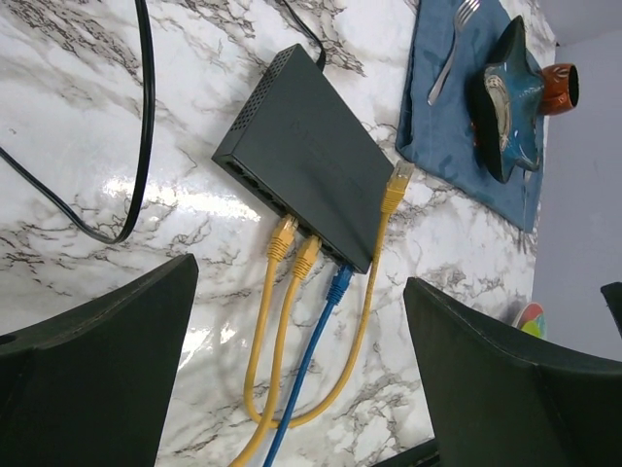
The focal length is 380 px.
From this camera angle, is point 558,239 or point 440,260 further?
point 558,239

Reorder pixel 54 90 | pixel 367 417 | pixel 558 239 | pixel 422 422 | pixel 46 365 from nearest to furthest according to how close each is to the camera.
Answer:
pixel 46 365 → pixel 54 90 → pixel 367 417 → pixel 422 422 → pixel 558 239

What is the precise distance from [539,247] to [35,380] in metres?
0.856

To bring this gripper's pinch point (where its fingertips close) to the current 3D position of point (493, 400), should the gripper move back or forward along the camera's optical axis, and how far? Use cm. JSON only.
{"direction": "back", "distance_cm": 7.1}

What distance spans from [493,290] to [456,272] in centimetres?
13.2

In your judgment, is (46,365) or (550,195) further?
(550,195)

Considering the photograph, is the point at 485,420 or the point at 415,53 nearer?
the point at 485,420

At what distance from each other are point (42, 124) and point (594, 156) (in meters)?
0.864

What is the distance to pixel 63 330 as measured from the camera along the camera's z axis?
0.287ft

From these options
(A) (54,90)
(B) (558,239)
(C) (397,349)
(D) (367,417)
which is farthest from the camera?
(B) (558,239)

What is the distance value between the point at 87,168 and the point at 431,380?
0.193 m

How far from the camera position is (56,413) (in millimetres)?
71

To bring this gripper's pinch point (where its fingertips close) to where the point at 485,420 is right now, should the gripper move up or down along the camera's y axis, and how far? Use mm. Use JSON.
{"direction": "down", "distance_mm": 21}

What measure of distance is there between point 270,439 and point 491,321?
0.250 metres

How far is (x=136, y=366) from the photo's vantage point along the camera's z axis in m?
0.103

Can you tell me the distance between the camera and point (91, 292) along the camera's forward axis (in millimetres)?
203

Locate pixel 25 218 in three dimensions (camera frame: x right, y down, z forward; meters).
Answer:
(-0.139, -0.010, 0.181)

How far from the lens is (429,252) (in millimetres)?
444

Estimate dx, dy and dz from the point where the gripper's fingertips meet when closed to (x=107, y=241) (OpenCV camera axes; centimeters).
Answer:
(-10.2, -1.7, 5.0)

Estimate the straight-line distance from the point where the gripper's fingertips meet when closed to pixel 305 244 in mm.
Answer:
142

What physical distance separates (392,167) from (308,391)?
0.680ft

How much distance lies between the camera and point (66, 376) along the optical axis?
7.4 centimetres

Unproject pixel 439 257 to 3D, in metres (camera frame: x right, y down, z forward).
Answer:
(0.153, 0.023, 0.461)

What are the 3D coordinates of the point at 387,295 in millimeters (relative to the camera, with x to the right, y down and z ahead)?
(76, 58, 391)

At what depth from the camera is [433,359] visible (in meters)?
0.115

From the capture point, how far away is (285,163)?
0.256 metres

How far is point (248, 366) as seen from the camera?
0.263m
